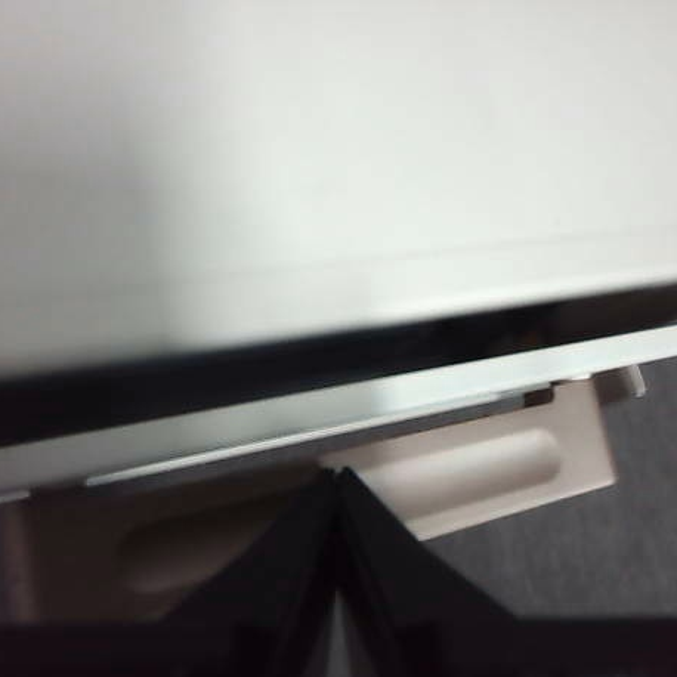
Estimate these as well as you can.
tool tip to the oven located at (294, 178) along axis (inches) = 1
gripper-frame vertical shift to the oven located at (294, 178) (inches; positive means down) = -2
